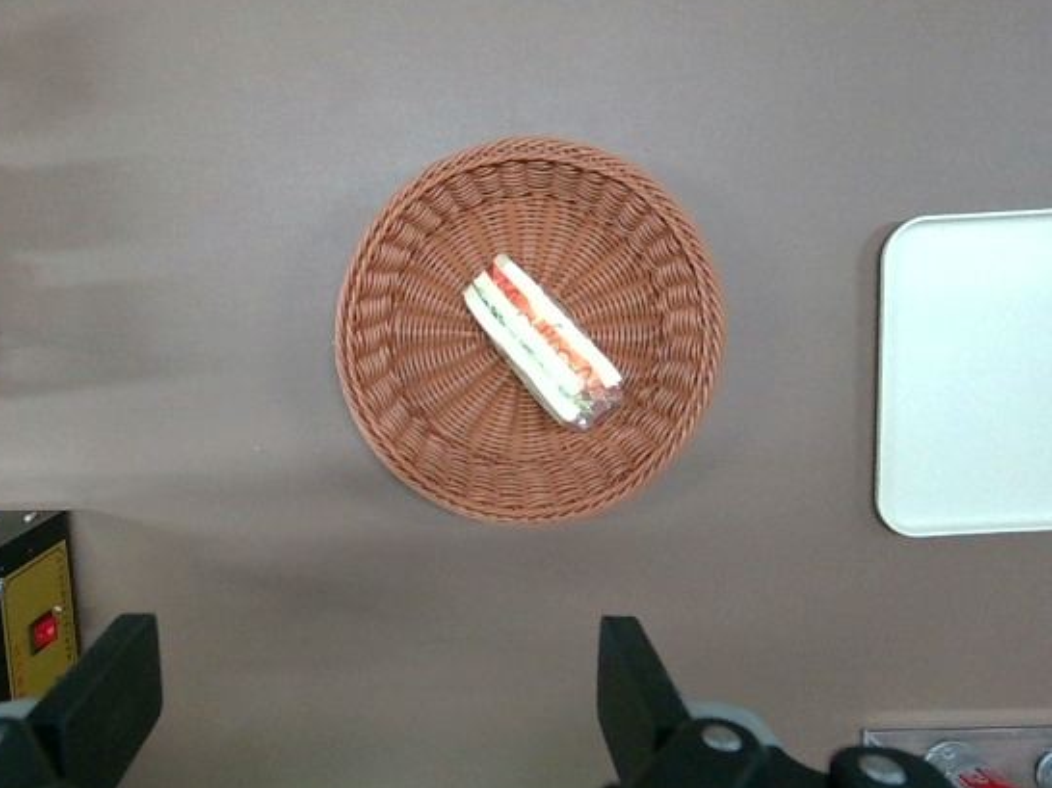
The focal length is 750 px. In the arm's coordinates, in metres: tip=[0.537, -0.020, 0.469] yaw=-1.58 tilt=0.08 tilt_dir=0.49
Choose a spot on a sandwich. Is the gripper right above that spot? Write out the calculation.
Sandwich: at (542, 343)
Where the gripper would land: (443, 396)
Error right in the picture ~ 0.073 m
Error up in the picture ~ 0.047 m
Picture right, in the arm's axes = (cos(yaw), sin(yaw)) = (cos(-1.58), sin(-1.58)) = (-0.009, -1.000)
Picture up, in the arm's axes = (-sin(yaw), cos(yaw)) = (1.000, -0.009)
Move = error right * picture right + error up * picture up = 0.073 * (-0.009, -1.000) + 0.047 * (1.000, -0.009) = (0.046, -0.073) m
New position = tip + move = (0.537, -0.020) + (0.046, -0.073) = (0.583, -0.093) m
Length of the move = sqrt(0.046**2 + (-0.073)**2) = 0.086 m
Lined up (within 0.02 m)? 0.086 >= 0.02, so no
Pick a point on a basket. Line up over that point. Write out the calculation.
Basket: at (397, 399)
Where the gripper would land: (443, 396)
Error right in the picture ~ -0.036 m
Error up in the picture ~ 0.000 m
Picture right, in the arm's axes = (cos(yaw), sin(yaw)) = (cos(-1.58), sin(-1.58)) = (-0.009, -1.000)
Picture up, in the arm's axes = (-sin(yaw), cos(yaw)) = (1.000, -0.009)
Move = error right * picture right + error up * picture up = -0.036 * (-0.009, -1.000) + 0.000 * (1.000, -0.009) = (0.000, 0.036) m
New position = tip + move = (0.537, -0.020) + (0.000, 0.036) = (0.537, 0.016) m
Length of the move = sqrt(0.000**2 + 0.036**2) = 0.036 m
Lined up before moving (within 0.02 m)? 0.036 >= 0.02, so no
